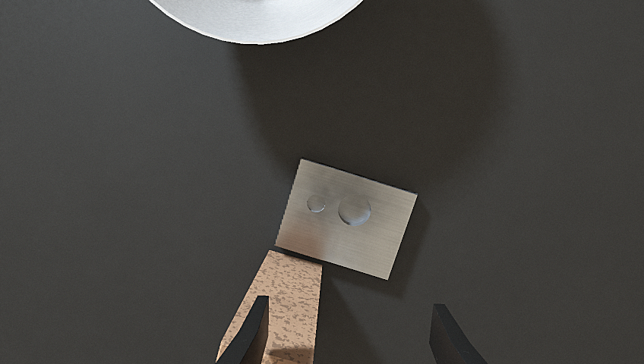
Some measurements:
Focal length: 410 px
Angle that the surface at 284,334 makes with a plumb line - 0 deg
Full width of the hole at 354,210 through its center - 2.1 centimeters
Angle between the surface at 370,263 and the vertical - 90 deg
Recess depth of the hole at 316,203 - 0.3 centimeters
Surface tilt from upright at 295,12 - 33 deg
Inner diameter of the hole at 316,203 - 1.2 centimeters
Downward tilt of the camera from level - 82 deg
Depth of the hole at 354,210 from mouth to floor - 0.8 centimeters
